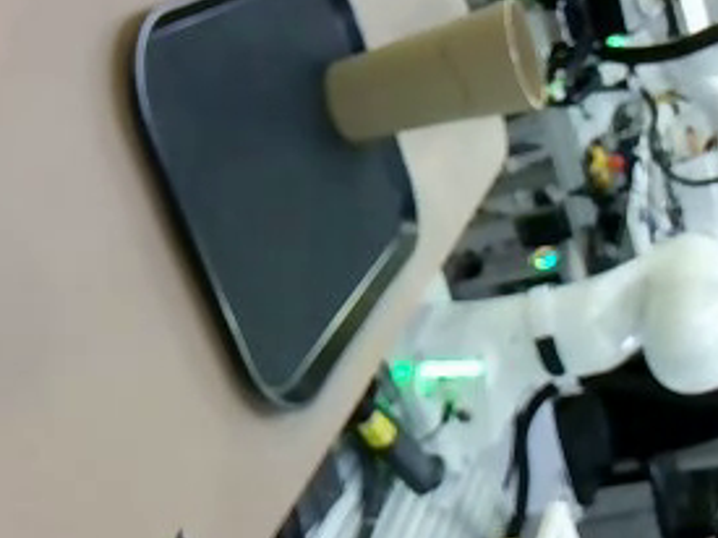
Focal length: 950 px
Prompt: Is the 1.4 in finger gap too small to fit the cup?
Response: yes

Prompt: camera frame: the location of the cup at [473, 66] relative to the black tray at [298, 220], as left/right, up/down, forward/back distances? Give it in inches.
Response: 5 right, 4 up, 1 forward

